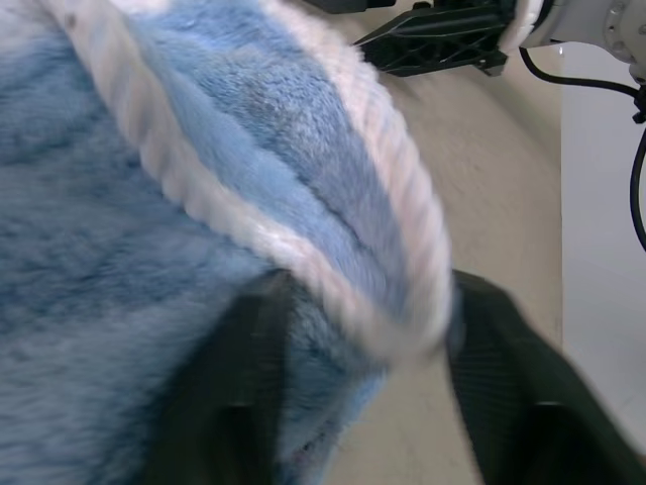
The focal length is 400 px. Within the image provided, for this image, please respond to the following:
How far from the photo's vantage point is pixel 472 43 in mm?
199

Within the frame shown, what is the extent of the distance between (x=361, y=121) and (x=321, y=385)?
0.06 m

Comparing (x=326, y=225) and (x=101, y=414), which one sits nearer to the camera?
(x=101, y=414)

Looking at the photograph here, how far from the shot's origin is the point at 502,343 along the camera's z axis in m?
0.07

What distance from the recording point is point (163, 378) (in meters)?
0.07

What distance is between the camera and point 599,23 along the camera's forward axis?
237mm

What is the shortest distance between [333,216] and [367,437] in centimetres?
9.0

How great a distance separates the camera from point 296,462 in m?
0.09

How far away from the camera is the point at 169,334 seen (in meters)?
0.07

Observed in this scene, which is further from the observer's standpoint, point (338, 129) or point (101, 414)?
point (338, 129)

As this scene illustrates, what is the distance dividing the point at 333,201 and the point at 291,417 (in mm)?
52

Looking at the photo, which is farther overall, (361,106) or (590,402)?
(361,106)

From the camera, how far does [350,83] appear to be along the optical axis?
0.10 metres

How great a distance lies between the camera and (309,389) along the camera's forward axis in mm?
88

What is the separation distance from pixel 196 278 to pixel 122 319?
17 millimetres

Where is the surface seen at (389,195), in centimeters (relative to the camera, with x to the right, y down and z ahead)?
(1.6, -1.1, 9.4)

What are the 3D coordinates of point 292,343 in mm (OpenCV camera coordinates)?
(-7, 23, 91)

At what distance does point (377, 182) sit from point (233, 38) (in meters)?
0.06

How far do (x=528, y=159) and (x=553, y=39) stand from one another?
0.12 m

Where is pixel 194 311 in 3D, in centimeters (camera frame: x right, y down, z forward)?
(-2.6, 1.3, 7.9)

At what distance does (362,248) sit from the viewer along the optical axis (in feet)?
0.32
